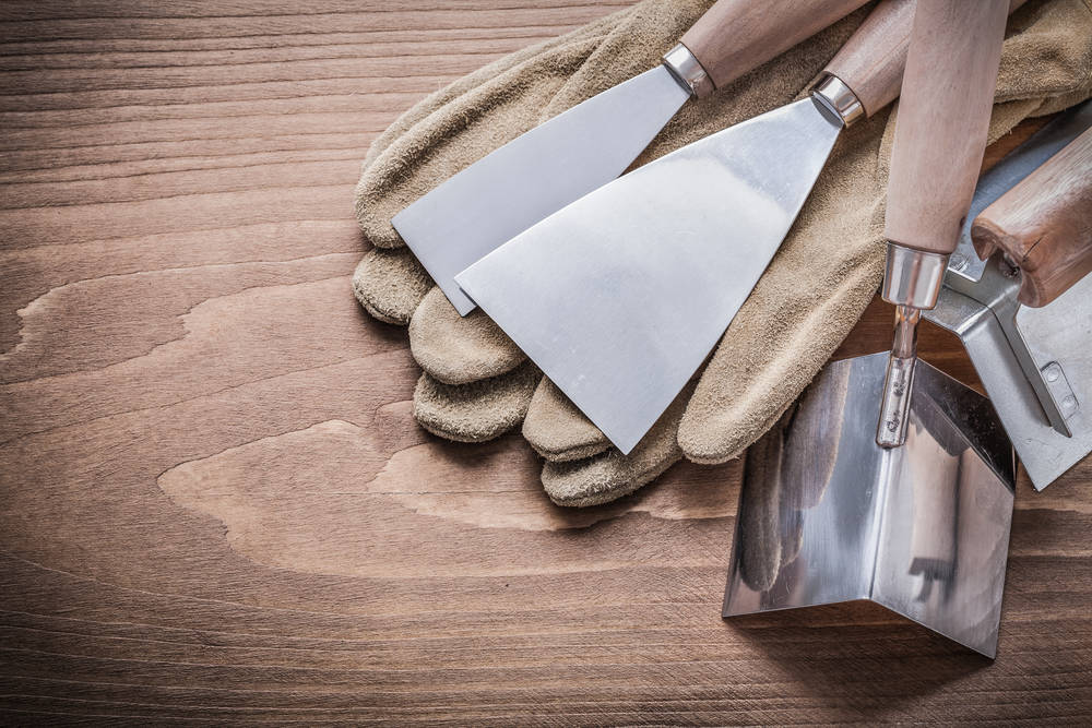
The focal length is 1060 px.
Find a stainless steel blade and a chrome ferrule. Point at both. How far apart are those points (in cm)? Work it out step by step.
Stainless steel blade: at (652, 266), depth ~ 34.8 cm
Chrome ferrule: at (913, 276), depth ~ 30.3 cm
Offset across the image ~ 7.0 cm
Depth offset = 34.8 - 30.3 = 4.5 cm
Distance = sqrt(offset across the image**2 + depth offset**2) = sqrt(7.0**2 + 4.5**2) = 8.3 cm
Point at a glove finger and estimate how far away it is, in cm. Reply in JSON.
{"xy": [466, 127], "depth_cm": 36.8}
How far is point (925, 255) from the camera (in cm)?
30.0
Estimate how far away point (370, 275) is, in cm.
35.7
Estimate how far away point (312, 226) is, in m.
0.371
